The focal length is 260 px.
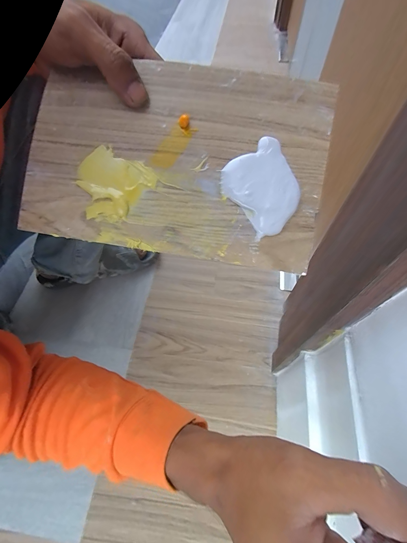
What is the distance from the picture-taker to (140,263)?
2.152ft

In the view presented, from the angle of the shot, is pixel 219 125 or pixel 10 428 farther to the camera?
pixel 10 428

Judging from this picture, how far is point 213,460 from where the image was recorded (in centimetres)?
17.9

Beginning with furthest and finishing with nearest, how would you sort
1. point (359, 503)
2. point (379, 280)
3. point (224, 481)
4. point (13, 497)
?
point (13, 497) > point (379, 280) > point (224, 481) > point (359, 503)

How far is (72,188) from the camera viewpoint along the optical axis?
21.8 centimetres

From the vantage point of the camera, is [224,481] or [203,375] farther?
[203,375]

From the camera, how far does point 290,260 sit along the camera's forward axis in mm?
210

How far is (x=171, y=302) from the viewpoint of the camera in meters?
0.62

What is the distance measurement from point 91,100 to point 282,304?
53.8cm

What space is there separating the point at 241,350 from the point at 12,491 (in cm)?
47.0

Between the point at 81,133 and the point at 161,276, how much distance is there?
0.47 m

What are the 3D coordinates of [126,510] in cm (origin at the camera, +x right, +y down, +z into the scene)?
(-12.9, 39.7, 43.6)

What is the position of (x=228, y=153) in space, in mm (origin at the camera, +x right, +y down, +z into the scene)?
(20, -95, 210)

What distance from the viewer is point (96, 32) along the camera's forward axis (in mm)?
186

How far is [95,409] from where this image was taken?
24.2cm

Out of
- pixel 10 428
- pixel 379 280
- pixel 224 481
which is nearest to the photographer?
pixel 224 481

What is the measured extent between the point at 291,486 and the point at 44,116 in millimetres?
316

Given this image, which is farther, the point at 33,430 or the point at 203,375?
the point at 203,375

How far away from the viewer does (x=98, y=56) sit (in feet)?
0.63

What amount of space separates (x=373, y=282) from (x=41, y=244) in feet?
1.85

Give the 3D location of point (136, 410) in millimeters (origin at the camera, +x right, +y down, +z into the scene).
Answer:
(-60, 125, 236)

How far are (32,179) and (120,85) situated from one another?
106mm

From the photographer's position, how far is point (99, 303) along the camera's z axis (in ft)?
2.06
